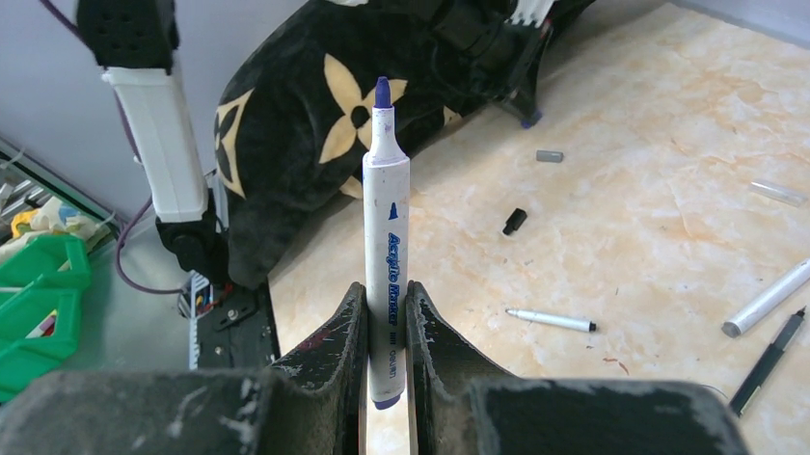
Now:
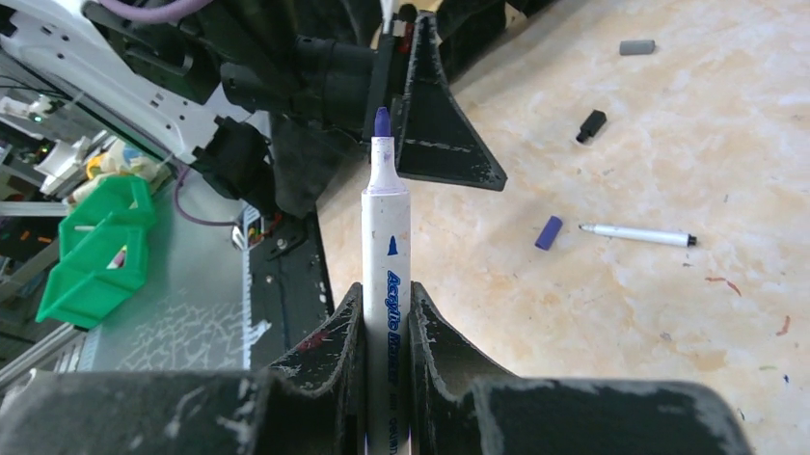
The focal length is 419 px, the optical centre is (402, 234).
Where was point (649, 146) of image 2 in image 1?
[560, 242]
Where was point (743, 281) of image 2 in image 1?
[630, 362]
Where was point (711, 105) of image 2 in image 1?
[605, 211]
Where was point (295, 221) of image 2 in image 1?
[246, 292]
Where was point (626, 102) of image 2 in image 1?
[542, 202]
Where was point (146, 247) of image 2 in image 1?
[79, 312]
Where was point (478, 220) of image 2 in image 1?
hidden
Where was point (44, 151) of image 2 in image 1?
out of view
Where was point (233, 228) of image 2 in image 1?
[180, 296]
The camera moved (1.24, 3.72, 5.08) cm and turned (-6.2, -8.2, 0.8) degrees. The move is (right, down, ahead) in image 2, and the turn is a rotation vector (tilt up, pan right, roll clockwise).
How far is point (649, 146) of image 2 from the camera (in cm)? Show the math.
Match in image 1: (560, 242)
Lens distortion: small
Corrected for the turn = (560, 242) rotated by (6.2, 8.2, -0.8) degrees = (634, 193)
Shift in y = 193 - 146 = 47 px
Pixels from centre = 193 - 234 = -41 px
Depth = (focal length * move down - pixels from centre * move ahead) / shift = (419 * 3.72 - (-41) * 5.08) / 47 = (1558.68 - (-208.28)) / 47 = 1766.96 / 47 = 37.6 cm
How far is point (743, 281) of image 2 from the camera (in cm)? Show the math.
Match in image 1: (630, 362)
Lens distortion: small
Corrected for the turn = (630, 362) rotated by (6.2, 8.2, -0.8) degrees = (709, 320)
Shift in y = 320 - 281 = 39 px
Pixels from centre = 320 - 234 = 86 px
Depth = (focal length * move down - pixels from centre * move ahead) / shift = (419 * 3.72 - 86 * 5.08) / 39 = (1558.68 - 436.88) / 39 = 1121.8 / 39 = 28.8 cm
